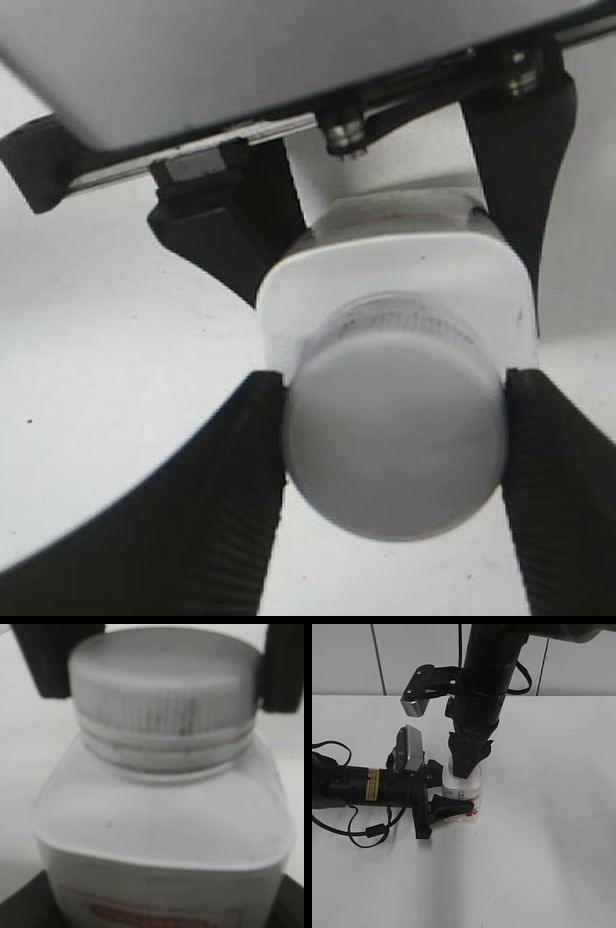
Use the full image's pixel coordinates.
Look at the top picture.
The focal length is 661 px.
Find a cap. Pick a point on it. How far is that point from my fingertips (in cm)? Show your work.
Where the fingertips would meet: at (396, 421), depth ≈ 12.1 cm
Cap: at (393, 435), depth ≈ 10.7 cm
Ahead = object depth - fingertip depth = 10.7 - 12.1 = -1.4 cm
Right of the fingertips ≈ 0.0 cm
Down from the fingertips ≈ -0.1 cm
Straight-line distance = √(ahead² + right² + down²) = √((-1.4)² + 0.0² + (-0.1)²) = 1.4 cm
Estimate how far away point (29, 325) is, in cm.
24.1
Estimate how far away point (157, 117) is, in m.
0.069
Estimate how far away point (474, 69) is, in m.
0.135
